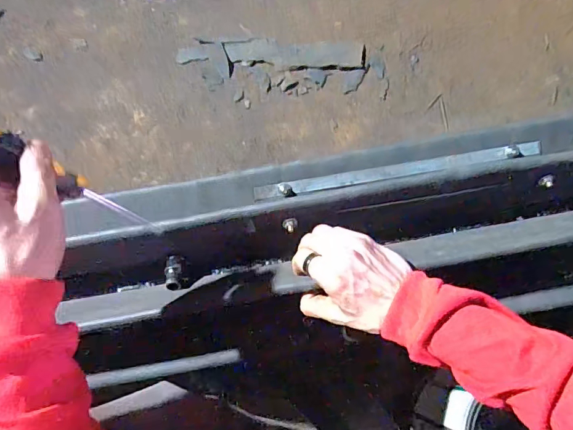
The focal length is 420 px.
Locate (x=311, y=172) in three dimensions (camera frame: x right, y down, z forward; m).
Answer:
(0.029, -0.050, 0.489)

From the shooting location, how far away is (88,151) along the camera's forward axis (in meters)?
0.805

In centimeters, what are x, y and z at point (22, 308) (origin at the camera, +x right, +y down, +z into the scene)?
(-15.6, 5.5, 24.7)

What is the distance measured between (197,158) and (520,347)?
0.634m

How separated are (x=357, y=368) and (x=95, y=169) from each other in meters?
0.594

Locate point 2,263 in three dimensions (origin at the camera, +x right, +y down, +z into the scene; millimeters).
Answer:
(-169, 29, 248)

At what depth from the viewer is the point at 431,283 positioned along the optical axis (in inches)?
14.26

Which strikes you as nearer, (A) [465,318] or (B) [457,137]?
(A) [465,318]

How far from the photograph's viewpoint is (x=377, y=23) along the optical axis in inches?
34.13

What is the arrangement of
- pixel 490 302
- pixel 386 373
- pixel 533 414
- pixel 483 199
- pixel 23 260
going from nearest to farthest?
pixel 23 260 < pixel 533 414 < pixel 490 302 < pixel 483 199 < pixel 386 373

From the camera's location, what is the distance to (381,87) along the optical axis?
2.724 feet

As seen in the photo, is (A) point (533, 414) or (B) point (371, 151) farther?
(B) point (371, 151)

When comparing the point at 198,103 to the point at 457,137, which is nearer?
the point at 457,137

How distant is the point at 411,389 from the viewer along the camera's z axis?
2.185ft

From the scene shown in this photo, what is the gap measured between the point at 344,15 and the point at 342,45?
0.077 meters

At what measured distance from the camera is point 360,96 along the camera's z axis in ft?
2.714

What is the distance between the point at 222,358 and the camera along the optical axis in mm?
445

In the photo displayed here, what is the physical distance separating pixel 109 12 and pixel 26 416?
899 millimetres

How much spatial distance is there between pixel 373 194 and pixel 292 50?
20.15 inches

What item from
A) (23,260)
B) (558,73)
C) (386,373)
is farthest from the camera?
(558,73)

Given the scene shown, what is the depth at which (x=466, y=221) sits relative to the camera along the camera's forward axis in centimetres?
48.1

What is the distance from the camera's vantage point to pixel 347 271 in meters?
0.357

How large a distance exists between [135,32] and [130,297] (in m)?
0.663
